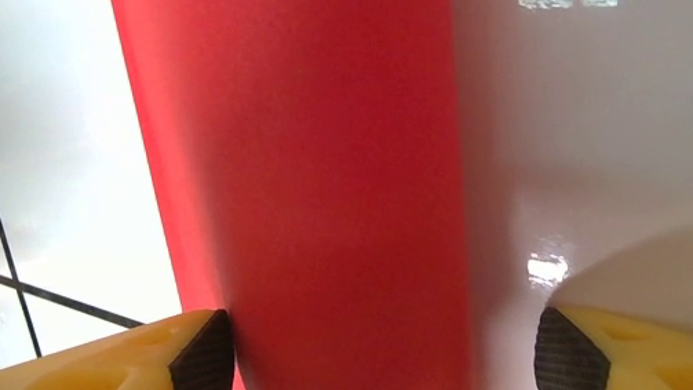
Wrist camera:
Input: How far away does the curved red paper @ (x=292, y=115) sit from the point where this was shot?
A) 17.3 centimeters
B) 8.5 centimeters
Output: B
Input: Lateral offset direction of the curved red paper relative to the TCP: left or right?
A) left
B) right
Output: A
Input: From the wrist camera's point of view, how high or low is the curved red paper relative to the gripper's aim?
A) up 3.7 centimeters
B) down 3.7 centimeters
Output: A
